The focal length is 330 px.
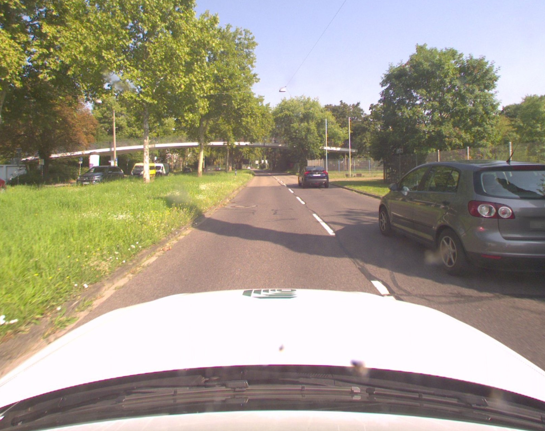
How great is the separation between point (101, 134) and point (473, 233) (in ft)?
239

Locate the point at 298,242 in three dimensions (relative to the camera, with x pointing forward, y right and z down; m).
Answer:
(6.62, 0.51, 0.49)

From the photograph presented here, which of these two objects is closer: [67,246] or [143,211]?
[67,246]

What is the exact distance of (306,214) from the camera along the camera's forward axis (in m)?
10.2

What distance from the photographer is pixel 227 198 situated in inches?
625

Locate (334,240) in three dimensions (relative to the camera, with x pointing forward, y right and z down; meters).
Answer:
(6.73, 1.22, 0.46)

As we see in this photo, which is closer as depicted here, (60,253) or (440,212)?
(60,253)

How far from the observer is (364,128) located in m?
55.9

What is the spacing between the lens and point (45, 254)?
4.25 metres

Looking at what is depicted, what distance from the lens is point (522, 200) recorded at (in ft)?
12.1

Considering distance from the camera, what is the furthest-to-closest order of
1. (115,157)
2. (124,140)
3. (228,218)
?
(124,140) > (115,157) > (228,218)

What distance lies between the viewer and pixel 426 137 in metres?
18.1

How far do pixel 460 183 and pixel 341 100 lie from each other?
64.2m

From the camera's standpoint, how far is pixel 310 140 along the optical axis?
4914cm

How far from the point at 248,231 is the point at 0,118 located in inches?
1052

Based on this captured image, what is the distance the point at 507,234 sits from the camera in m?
3.72

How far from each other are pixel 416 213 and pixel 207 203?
7.78m

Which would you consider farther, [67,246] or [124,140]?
[124,140]

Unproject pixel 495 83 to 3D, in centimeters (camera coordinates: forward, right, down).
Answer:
(1774, 1244, -724)

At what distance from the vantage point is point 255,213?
10.8m

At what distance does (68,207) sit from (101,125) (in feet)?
211

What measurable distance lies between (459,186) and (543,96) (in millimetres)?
44396

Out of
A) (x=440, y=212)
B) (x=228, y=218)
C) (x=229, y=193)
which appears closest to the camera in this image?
(x=440, y=212)
